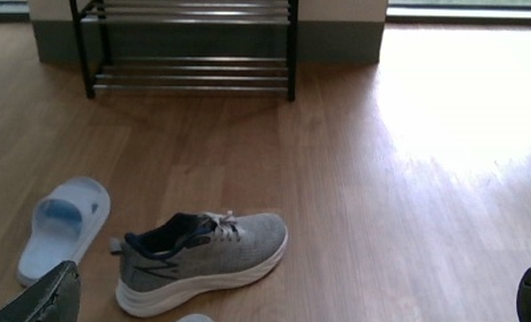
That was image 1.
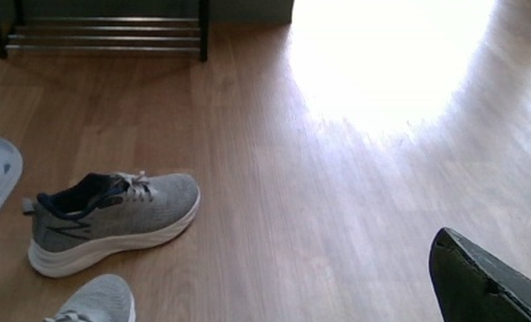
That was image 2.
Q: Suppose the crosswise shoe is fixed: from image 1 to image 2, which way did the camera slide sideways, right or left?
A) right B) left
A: A
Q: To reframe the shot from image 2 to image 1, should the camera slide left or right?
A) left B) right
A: A
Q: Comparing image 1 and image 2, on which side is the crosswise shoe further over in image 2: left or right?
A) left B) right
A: A
